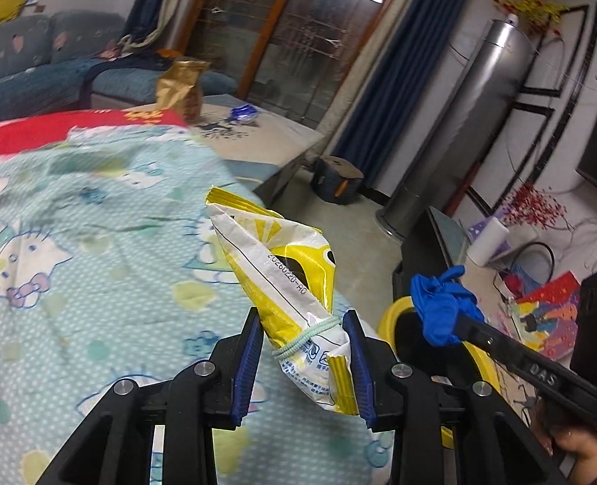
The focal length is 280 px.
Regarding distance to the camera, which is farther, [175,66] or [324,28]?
[324,28]

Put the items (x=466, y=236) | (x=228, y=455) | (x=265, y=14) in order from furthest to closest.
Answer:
(x=265, y=14) > (x=466, y=236) > (x=228, y=455)

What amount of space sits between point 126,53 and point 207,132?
1.792 metres

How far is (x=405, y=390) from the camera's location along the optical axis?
0.066 metres

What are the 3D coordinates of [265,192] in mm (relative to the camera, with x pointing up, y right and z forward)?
(173, -114, 942)

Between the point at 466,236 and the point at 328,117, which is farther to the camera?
the point at 328,117

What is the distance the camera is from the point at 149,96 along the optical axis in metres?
1.232

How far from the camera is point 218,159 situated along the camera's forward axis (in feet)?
1.273

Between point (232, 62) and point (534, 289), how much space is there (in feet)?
8.810

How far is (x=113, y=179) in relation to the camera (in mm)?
243

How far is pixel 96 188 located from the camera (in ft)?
0.728

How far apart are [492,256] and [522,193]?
305mm

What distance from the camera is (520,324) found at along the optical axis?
2.158 feet

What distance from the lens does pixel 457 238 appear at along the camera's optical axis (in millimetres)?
1054

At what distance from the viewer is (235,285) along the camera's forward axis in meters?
0.241

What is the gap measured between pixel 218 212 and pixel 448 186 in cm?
189.0

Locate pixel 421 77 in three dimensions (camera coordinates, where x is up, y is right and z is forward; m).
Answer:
(1.174, 0.860, 1.545)

